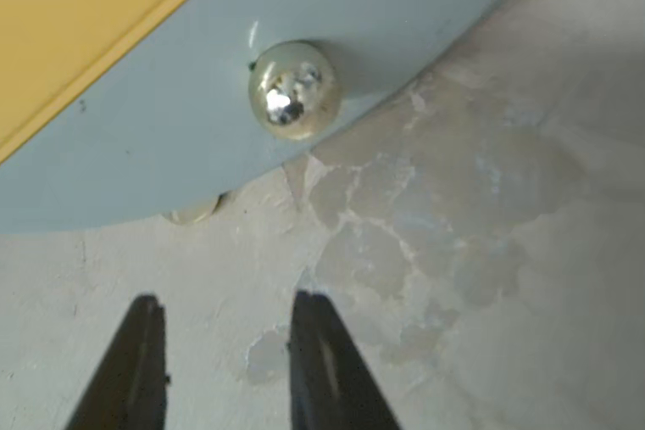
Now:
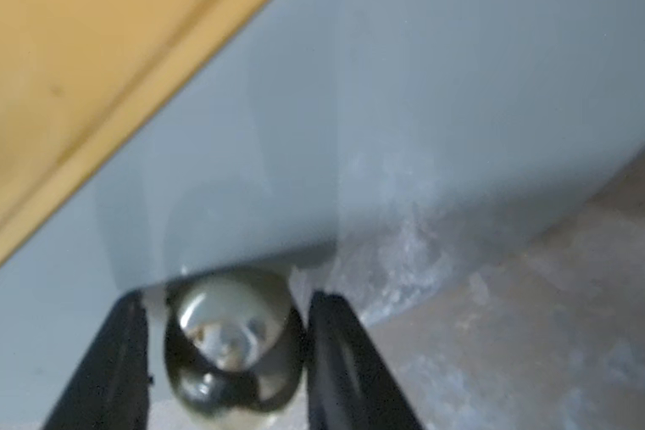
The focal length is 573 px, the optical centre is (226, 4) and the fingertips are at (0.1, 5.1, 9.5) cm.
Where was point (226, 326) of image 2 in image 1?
[295, 74]
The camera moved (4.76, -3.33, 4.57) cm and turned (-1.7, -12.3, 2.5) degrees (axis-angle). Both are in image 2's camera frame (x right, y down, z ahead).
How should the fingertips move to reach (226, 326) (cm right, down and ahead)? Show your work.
Same point in image 1: (295, 74)
Lens distortion: small
Without the rotation = (295, 74) rotated by (1.7, 12.3, -2.5) degrees = (428, 54)
Disparity in y = 54 - 326 = -272 px
Pixels from centre = 54 - 4 = 50 px
Depth = (focal length * move down - pixels from centre * move ahead) / disparity = (573 * (-3.33) - 50 * 4.57) / (-272) = (-1908.09 - 228.5) / (-272) = -2136.59 / (-272) = 7.9 cm
Right of the camera ≈ 0.0 cm
Down from the camera ≈ 4.1 cm
Offset = (right, down, depth) - fingertips = (0.0, 4.1, 7.9) - (0.1, 5.1, 9.5) = (-0.1, -1.0, -1.6) cm
Is that point where the fingertips would close? maybe
